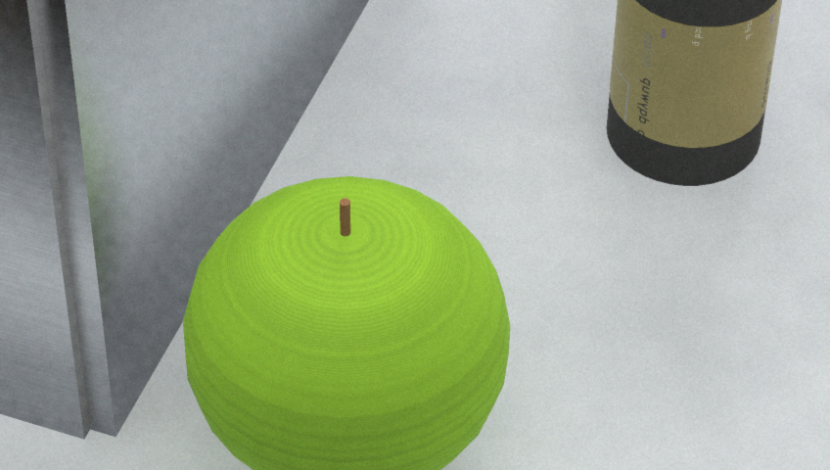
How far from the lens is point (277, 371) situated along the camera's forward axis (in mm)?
588

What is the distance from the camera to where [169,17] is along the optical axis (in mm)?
606

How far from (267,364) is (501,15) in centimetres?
20.7

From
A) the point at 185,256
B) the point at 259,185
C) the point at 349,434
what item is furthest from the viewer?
the point at 259,185

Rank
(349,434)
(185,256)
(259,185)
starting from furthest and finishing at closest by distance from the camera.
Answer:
(259,185) > (185,256) > (349,434)

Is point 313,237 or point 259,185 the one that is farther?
point 259,185

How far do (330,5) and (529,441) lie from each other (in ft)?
0.500

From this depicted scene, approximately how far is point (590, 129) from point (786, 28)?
7.5 centimetres

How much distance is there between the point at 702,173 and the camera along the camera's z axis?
710 millimetres

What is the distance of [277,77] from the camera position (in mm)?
699

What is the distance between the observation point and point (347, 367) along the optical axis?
58.5cm

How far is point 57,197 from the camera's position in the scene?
0.587 metres

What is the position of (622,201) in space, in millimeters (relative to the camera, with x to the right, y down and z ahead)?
(58, -9, 708)

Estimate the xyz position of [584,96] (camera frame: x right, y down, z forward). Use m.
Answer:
(0.049, -0.040, 0.738)

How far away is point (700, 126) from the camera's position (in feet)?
2.284

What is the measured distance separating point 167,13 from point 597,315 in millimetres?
150

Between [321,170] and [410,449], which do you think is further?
[321,170]

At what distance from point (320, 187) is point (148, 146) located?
43 mm

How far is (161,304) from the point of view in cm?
65.5

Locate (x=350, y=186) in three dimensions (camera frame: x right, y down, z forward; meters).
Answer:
(-0.015, -0.012, 0.612)

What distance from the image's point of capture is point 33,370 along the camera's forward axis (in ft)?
2.082

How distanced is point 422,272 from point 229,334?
0.155 feet
